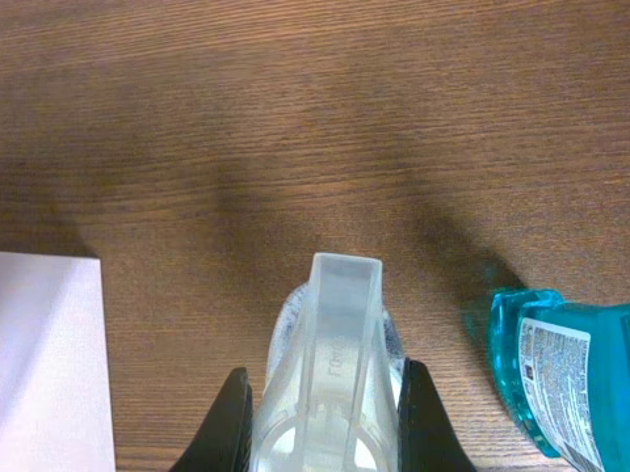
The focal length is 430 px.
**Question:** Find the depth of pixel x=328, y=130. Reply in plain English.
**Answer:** Pixel x=328, y=130 sits 251mm from the camera.

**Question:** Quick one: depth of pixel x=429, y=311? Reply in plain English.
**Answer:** The depth of pixel x=429, y=311 is 237mm.

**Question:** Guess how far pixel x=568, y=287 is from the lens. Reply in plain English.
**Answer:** The range from the camera to pixel x=568, y=287 is 234mm.

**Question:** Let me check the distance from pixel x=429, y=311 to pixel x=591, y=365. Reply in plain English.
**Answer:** As the crow flies, pixel x=429, y=311 to pixel x=591, y=365 is 102mm.

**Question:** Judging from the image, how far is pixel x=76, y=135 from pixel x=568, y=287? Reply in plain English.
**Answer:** Pixel x=76, y=135 and pixel x=568, y=287 are 303mm apart.

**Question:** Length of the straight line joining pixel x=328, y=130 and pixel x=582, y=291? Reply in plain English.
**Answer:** Between pixel x=328, y=130 and pixel x=582, y=291, the distance is 165mm.

